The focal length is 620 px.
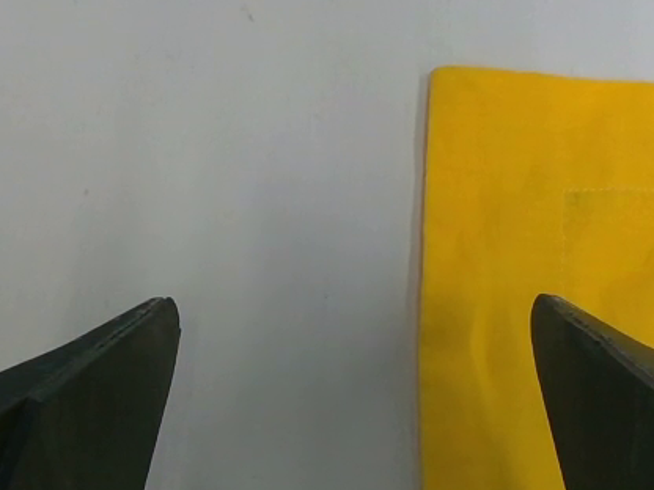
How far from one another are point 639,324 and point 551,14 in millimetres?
119

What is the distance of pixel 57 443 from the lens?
3.66 inches

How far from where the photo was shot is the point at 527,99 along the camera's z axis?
209mm

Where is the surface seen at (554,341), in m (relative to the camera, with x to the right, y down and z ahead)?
(0.049, 0.021, 0.130)

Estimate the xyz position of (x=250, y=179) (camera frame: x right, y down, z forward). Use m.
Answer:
(-0.025, -0.021, 0.201)

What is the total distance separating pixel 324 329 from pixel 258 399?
1.09 inches

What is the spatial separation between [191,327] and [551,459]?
109mm

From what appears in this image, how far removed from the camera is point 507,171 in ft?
0.654

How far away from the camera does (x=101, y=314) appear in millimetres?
186

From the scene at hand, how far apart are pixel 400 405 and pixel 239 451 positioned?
0.152 feet

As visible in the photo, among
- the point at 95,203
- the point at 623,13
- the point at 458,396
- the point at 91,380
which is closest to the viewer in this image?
the point at 91,380

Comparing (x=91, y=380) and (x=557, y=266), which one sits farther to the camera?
(x=557, y=266)

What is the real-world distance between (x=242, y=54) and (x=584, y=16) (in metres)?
0.127

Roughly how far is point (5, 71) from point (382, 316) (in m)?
0.159

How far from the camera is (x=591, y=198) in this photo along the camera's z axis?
19.5 centimetres

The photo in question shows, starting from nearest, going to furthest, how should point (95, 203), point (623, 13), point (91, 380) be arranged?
point (91, 380) < point (95, 203) < point (623, 13)

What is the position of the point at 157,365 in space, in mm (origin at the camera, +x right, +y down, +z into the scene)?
(-37, 27, 137)

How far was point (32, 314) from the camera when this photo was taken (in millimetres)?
187

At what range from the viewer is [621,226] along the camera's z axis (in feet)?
0.629

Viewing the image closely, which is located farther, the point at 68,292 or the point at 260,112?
the point at 260,112

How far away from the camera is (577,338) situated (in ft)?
0.380

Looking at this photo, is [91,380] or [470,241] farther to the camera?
[470,241]

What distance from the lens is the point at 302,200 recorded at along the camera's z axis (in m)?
0.198
